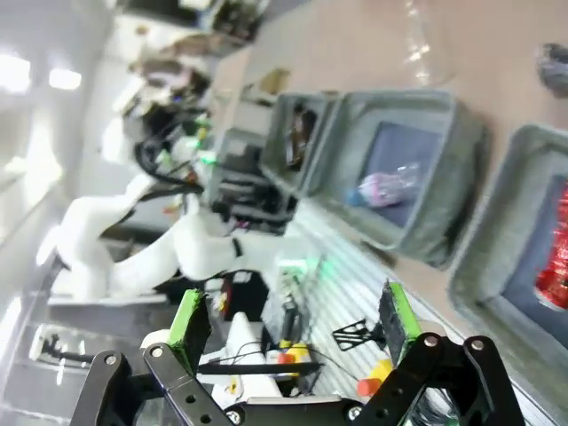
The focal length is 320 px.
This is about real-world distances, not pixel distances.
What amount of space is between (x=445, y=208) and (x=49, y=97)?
12.824ft

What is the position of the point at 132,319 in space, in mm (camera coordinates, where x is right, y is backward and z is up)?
(-2018, -3835, -1338)

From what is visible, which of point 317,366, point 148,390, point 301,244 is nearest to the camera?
point 148,390

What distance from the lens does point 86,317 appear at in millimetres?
3554

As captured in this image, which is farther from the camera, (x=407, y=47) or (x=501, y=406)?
(x=407, y=47)

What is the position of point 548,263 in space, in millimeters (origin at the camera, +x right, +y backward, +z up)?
(294, -273, -49)

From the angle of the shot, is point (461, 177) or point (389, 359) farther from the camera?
point (389, 359)

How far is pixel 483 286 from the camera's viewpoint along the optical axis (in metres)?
0.34

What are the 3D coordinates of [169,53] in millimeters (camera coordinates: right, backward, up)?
(-1747, -4241, 2506)

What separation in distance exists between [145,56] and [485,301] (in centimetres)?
516.1

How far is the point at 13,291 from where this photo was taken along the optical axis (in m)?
2.54

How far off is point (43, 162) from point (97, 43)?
197.3 cm

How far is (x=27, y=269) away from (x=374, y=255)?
3.96 meters

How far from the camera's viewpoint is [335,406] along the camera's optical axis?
0.08 metres

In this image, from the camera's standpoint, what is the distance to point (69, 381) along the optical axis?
2722mm

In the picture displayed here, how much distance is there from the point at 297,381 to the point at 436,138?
2.654 feet

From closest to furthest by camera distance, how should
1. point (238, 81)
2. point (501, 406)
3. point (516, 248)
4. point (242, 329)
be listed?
point (501, 406), point (516, 248), point (242, 329), point (238, 81)

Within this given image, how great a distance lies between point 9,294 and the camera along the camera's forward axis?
2.43 metres

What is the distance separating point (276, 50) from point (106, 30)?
273.0 centimetres

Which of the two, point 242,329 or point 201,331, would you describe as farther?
point 242,329

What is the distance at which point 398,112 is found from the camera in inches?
20.66

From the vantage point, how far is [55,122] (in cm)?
305.6

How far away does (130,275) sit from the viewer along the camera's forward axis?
88.4 cm
